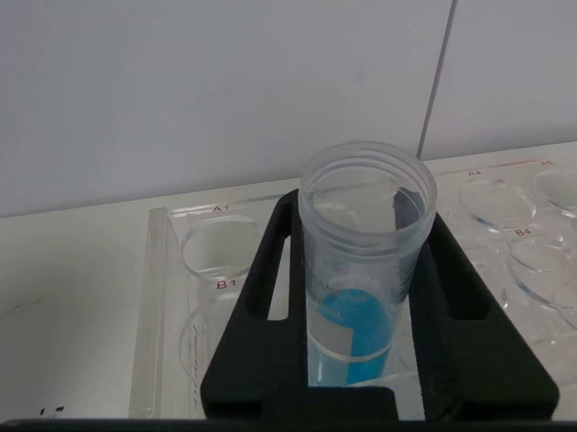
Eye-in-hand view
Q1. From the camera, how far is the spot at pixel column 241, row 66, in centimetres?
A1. around 22.5 centimetres

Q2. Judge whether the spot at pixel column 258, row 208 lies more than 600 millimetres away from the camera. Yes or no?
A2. no

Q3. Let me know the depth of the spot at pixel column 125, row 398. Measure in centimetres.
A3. around 18.9 centimetres

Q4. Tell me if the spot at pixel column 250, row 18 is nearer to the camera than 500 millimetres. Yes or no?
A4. yes

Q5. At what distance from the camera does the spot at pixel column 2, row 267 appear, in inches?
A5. around 9.2 inches

